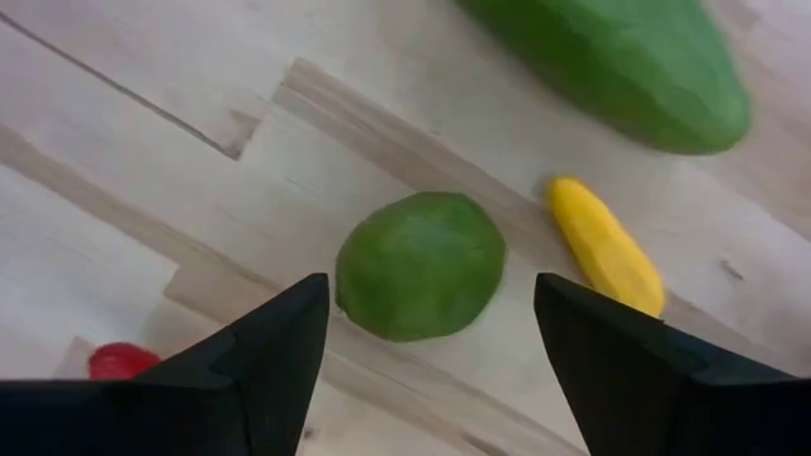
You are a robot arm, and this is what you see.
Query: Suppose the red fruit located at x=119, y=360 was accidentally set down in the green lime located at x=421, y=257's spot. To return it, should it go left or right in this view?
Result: Left
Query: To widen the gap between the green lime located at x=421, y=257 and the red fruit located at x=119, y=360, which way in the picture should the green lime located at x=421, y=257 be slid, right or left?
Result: Right
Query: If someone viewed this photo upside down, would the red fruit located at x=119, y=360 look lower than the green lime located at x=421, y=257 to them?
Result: No
